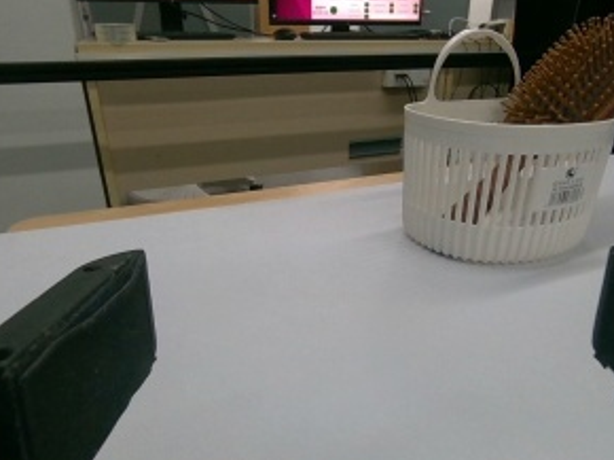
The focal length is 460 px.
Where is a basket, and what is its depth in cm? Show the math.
Pixel: (502, 179)
Edge pixels: (404, 123), (598, 183)
Apparent size = √((598 - 404)² + (183 - 123)²) = 203 px
Physical size ≈ 14.4 cm
Distance from the camera = focal length · physical size / apparent size = 460 · 14.4 / 203 = 32.6 cm
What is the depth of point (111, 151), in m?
1.34
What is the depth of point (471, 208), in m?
0.32
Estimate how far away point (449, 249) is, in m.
0.34
